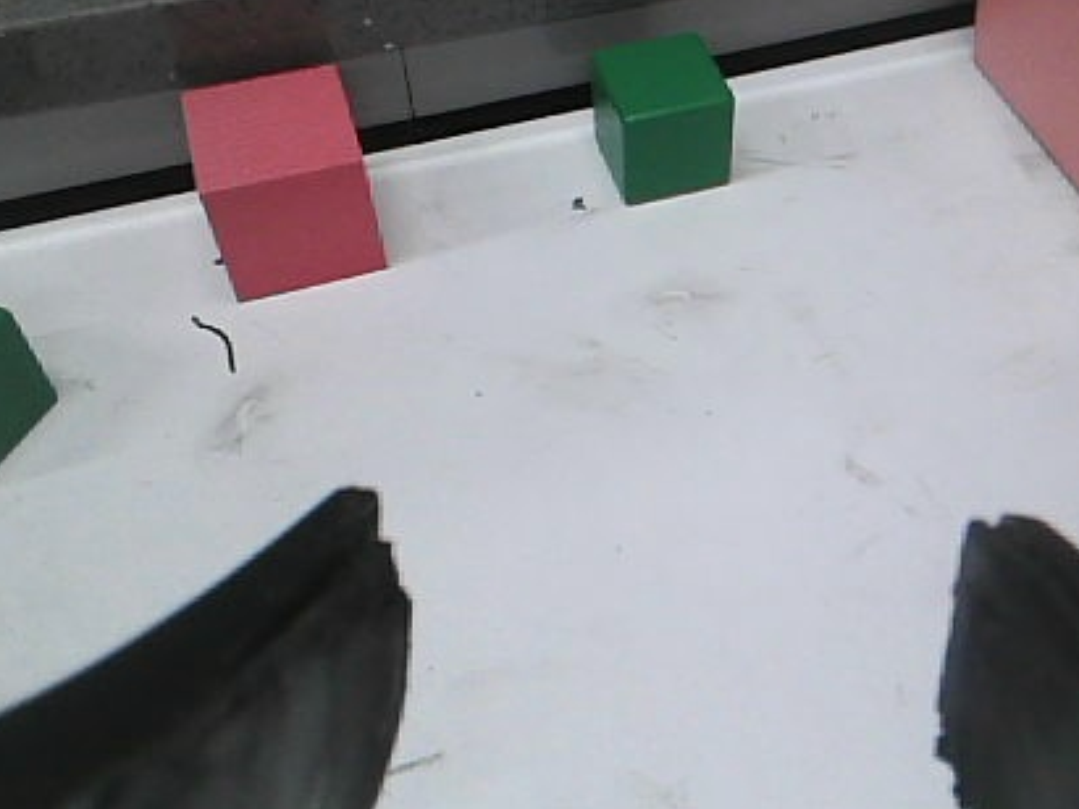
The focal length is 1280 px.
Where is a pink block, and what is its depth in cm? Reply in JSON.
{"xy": [274, 145], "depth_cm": 48.4}
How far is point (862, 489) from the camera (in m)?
0.460
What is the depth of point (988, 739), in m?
0.106
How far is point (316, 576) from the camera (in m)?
0.094
